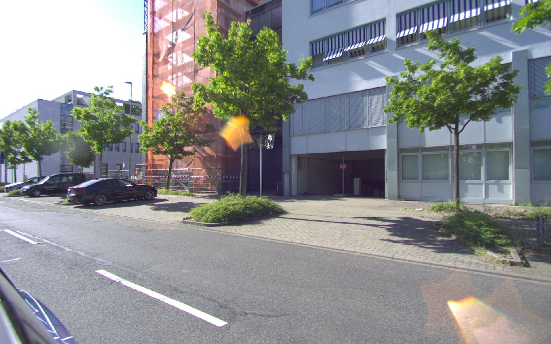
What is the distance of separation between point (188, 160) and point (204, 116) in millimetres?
4030

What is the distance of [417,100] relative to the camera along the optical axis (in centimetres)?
1024

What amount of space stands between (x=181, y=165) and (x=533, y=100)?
22.9 m

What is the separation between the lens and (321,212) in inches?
451

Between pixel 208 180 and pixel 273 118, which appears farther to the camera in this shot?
pixel 208 180

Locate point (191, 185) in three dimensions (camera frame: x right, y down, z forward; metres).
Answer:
(-7.69, 1.16, 26.04)

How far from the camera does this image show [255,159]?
27298mm

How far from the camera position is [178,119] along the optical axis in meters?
20.3

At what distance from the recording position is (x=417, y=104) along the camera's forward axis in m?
10.1

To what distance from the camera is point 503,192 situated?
1331 cm

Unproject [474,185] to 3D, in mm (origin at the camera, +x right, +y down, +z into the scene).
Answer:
(9532, 621, 13923)

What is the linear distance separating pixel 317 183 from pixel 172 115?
1263cm

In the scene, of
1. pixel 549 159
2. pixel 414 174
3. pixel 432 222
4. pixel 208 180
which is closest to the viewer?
pixel 432 222

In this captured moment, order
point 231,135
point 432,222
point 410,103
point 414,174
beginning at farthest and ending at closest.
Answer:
1. point 231,135
2. point 414,174
3. point 410,103
4. point 432,222

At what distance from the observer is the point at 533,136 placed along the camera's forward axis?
12574 millimetres

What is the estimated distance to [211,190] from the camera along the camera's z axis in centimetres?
2210

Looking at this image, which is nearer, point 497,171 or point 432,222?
point 432,222

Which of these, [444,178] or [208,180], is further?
[208,180]

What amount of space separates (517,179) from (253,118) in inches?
466

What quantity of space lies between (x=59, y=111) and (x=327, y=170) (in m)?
56.2

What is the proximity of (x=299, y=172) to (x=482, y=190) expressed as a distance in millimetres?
10908

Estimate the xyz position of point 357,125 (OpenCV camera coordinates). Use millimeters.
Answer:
(4824, -2685, 17008)

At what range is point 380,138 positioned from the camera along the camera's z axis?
16315 mm
